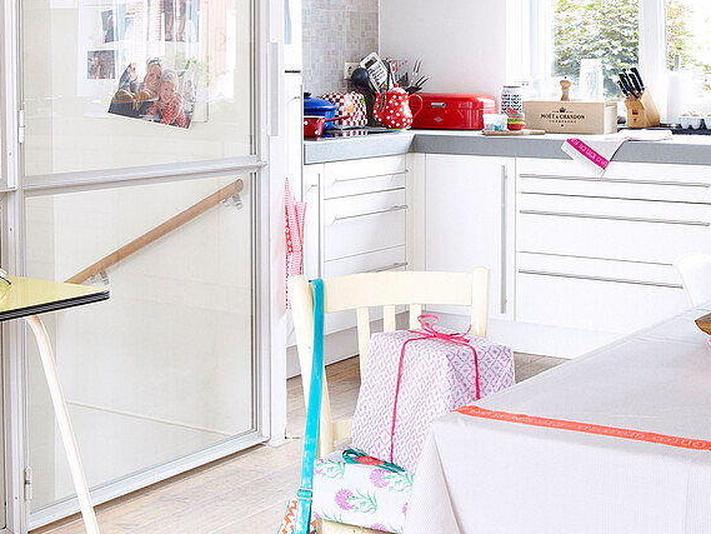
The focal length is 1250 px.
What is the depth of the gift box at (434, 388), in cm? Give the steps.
Opposite edges: (459, 333), (407, 473)
Actual span ≈ 24.4 cm
Span in pixels = √((459 - 407)² + (473 - 333)²) = 149 px
Distance from the camera = focal length × actual span / span in pixels = 1250 × 24.4 / 149 = 204.7 cm
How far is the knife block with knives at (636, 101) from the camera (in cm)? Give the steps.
Opposite edges: (632, 66), (644, 127)
Actual span ≈ 27.4 cm
Span in pixels = √((644 - 632)² + (127 - 66)²) = 62 px
Distance from the camera = focal length × actual span / span in pixels = 1250 × 27.4 / 62 = 552.4 cm
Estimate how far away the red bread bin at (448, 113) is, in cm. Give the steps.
Opposite edges: (410, 109), (496, 110)
Actual span ≈ 38.7 cm
Span in pixels = √((496 - 410)² + (110 - 109)²) = 86 px
Distance from the camera = focal length × actual span / span in pixels = 1250 × 38.7 / 86 = 562.5 cm
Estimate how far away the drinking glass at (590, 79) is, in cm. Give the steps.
Opposite edges: (590, 58), (590, 101)
Actual span ≈ 19.4 cm
Span in pixels = 101 - 58 = 43 px
Distance from the camera = focal length × actual span / span in pixels = 1250 × 19.4 / 43 = 564.0 cm
